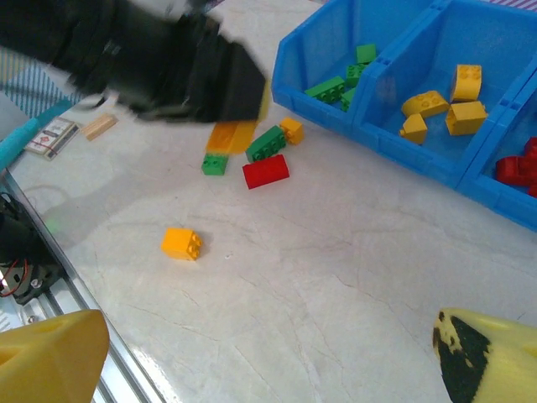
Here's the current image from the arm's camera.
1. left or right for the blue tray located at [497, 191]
Right.
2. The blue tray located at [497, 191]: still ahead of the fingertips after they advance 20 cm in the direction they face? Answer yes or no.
Yes.
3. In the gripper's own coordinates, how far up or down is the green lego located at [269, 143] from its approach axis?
Down by 6.6 cm.
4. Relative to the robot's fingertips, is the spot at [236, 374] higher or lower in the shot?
Lower.
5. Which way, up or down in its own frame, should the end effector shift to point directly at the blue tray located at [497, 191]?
Down.
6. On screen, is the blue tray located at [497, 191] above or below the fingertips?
Above.
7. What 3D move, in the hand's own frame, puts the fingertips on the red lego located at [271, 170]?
Right by 0.7 cm, down by 9.7 cm, forward by 38.4 cm.
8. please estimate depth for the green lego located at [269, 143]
Roughly 49.4 cm.
